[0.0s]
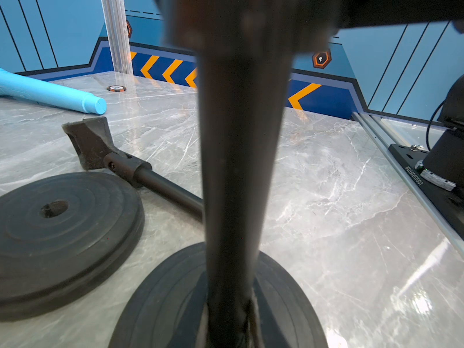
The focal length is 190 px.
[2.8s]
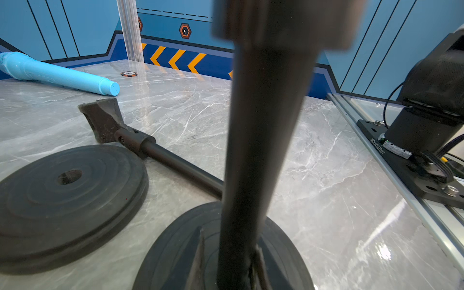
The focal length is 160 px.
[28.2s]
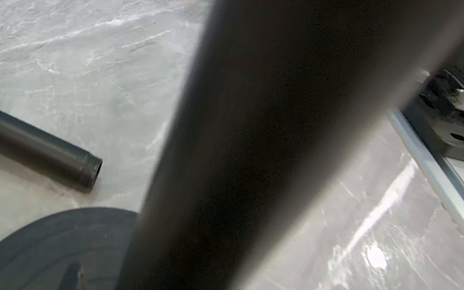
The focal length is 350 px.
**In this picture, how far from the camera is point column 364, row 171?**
About 24 centimeters.

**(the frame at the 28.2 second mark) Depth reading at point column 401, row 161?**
About 27 centimeters.

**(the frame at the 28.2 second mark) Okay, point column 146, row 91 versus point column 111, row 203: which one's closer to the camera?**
Point column 111, row 203.

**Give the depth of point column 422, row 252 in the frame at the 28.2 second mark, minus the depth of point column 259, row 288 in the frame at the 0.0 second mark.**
13 centimeters.

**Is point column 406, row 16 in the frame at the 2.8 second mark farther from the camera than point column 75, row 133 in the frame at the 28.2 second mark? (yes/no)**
Yes.

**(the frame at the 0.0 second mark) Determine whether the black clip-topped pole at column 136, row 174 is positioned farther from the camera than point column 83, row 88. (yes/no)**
No.

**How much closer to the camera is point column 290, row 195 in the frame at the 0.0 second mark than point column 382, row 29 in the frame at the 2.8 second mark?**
21 centimeters.

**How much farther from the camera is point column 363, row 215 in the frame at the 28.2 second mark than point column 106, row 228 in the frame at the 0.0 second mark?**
8 centimeters.

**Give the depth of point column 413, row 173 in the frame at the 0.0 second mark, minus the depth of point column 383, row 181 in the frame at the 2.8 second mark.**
8 centimeters.

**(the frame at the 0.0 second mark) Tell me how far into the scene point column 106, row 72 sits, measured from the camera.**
About 55 centimeters.

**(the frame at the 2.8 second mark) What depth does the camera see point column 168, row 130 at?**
About 25 centimeters.

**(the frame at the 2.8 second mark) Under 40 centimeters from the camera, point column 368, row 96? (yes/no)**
No.

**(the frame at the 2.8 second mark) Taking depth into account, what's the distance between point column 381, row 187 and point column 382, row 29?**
About 46 centimeters.

